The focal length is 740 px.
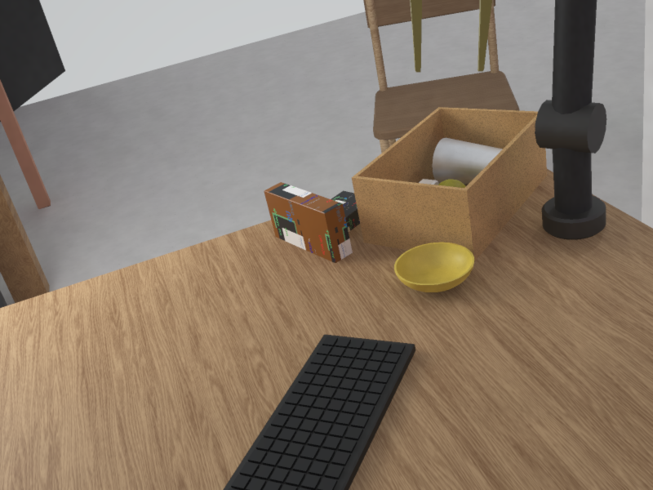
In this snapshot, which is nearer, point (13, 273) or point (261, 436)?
point (261, 436)

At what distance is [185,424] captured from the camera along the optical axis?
36.30 inches

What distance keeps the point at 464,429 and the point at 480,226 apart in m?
0.382

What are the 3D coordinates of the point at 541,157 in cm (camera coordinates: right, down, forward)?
(37.2, -15.2, 128.1)

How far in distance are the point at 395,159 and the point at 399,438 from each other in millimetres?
565

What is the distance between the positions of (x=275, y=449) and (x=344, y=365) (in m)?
0.153

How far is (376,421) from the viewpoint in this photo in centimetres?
84.4

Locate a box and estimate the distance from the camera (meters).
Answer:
[308,221], 1.195 meters

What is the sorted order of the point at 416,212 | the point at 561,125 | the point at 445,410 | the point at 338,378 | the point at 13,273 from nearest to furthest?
the point at 445,410, the point at 338,378, the point at 561,125, the point at 416,212, the point at 13,273

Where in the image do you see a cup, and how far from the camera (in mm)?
(460,160), 1283 mm

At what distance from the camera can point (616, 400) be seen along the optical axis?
2.685ft

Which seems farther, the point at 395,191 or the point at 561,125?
the point at 395,191

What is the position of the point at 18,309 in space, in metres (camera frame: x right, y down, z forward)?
(-0.525, 0.109, 1.262)

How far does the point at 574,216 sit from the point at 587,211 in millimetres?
25

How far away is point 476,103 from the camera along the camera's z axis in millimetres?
2290

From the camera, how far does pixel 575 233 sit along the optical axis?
110.8cm

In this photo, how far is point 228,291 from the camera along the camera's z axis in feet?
3.874

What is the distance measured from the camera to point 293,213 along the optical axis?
122.2cm

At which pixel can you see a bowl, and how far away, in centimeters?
(434,266), 111.8 centimeters

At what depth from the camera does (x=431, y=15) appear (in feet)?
7.999
